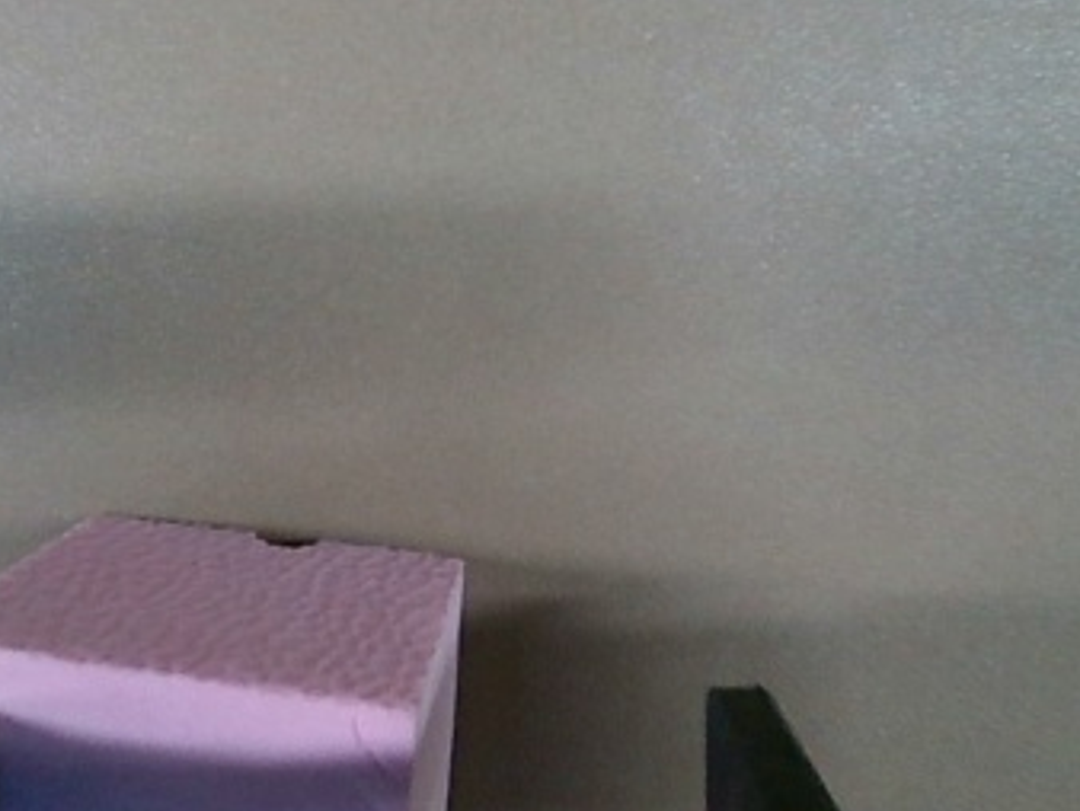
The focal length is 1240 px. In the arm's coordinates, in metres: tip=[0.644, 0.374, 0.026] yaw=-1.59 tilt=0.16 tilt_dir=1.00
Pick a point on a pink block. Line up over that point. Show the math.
Pink block: at (199, 764)
Going straight down, the gripper lands at: (348, 707)
Offset right in the picture ~ -0.010 m
Offset up in the picture ~ 0.007 m (measured parallel to the ground, though from here the point appears below the landing spot)
Picture right, in the arm's axes = (cos(yaw), sin(yaw)) = (cos(-1.59), sin(-1.59)) = (-0.019, -1.000)
Picture up, in the arm's axes = (-sin(yaw), cos(yaw)) = (1.000, -0.019)
Move = offset right * picture right + offset up * picture up = -0.010 * (-0.019, -1.000) + 0.007 * (1.000, -0.019) = (0.007, 0.010) m
Target = tip + move = (0.644, 0.374) + (0.007, 0.010) = (0.651, 0.384) m
Distance to move = sqrt(0.007**2 + 0.010**2) = 0.012 m
Lined up before moving (within 0.02 m)? 0.012 < 0.02, so yes
